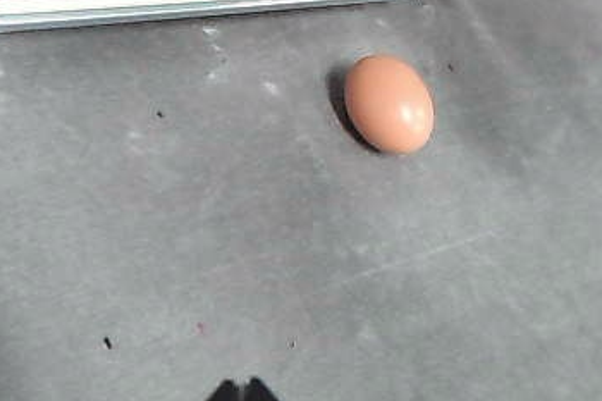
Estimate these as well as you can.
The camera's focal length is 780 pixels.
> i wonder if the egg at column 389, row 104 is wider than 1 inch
Yep.
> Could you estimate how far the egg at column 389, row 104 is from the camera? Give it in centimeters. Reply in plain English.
Measured from the camera, the egg at column 389, row 104 is 42.5 centimeters away.
